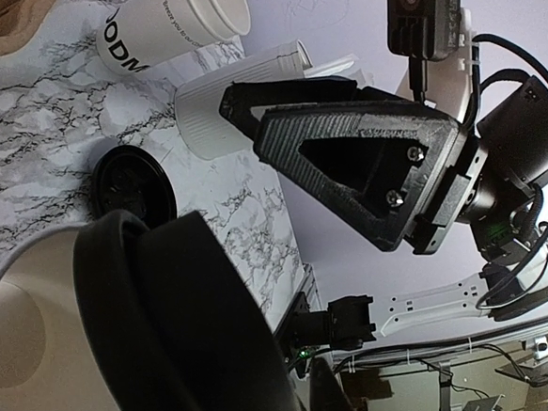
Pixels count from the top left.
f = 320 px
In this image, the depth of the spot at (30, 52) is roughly 0.17 m.
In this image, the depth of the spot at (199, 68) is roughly 0.42 m.
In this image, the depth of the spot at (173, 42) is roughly 0.22 m.
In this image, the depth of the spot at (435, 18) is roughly 0.12 m.
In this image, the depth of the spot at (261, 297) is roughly 0.46 m.
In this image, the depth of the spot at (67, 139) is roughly 0.20 m.
